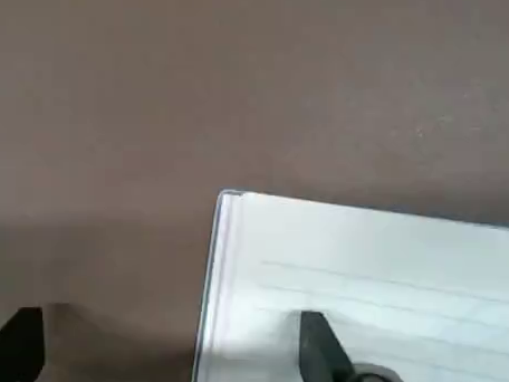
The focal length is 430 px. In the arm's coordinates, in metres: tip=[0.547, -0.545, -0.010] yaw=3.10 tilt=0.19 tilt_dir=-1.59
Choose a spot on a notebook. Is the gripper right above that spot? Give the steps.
Notebook: pixel (441, 302)
Spot straight below the gripper: (173, 315)
Offset right in the image ≈ 0.089 m
Offset up in the image ≈ 0.008 m
Image right, in the arm's axes = (cos(yaw), sin(yaw)) = (cos(3.10), sin(3.10)) = (-0.999, 0.042)
Image up, in the arm's axes = (-sin(yaw), cos(yaw)) = (-0.042, -0.999)
Move = offset right × image right + offset up × image up = 0.089 × (-0.999, 0.042) + 0.008 × (-0.042, -0.999) = (-0.089, -0.004) m
Target = tip + move = (0.547, -0.545) + (-0.089, -0.004) = (0.458, -0.549) m
Length of the move = √((-0.089)² + (-0.004)²) = 0.089 m
Lined up (within 0.02 m)? 0.089 ≥ 0.02, so no
